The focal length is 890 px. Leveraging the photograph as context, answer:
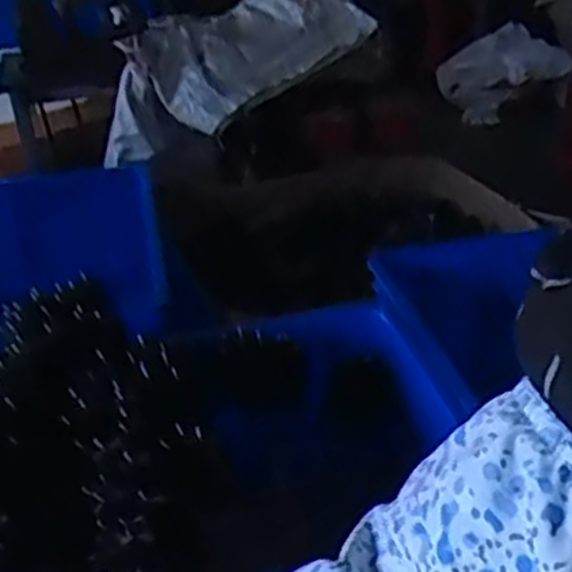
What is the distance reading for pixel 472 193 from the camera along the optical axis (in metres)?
1.68

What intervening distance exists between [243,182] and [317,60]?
286 mm

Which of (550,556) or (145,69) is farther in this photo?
(145,69)

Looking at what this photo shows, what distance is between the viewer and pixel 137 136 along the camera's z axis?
1.67 m

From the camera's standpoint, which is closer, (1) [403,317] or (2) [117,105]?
(1) [403,317]

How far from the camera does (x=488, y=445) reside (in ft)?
0.83

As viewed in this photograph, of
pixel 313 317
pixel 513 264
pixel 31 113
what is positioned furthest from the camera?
pixel 31 113

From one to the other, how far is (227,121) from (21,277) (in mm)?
470

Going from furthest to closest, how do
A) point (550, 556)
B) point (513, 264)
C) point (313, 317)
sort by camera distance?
point (513, 264)
point (313, 317)
point (550, 556)

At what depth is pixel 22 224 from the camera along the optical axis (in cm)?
159.2

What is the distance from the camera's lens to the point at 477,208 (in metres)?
1.67

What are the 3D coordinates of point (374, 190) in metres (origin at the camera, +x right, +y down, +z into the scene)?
(0.162, -0.173, 1.623)

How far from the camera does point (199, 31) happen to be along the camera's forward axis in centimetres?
176.3

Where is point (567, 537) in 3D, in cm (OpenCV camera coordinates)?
(7.5, 6.7, 23.0)

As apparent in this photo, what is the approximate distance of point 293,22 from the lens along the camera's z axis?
5.922ft

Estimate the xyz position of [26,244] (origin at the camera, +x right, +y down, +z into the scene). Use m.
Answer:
(-0.465, -0.073, 1.629)

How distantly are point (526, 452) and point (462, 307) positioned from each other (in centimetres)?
95.7

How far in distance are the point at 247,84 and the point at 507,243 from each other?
2.266 ft

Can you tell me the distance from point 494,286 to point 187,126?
75.6 centimetres

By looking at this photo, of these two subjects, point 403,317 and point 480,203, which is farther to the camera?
point 480,203

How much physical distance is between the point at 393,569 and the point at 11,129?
1769mm

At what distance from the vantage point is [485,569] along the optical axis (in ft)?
0.80

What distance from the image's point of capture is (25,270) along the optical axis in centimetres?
166.8
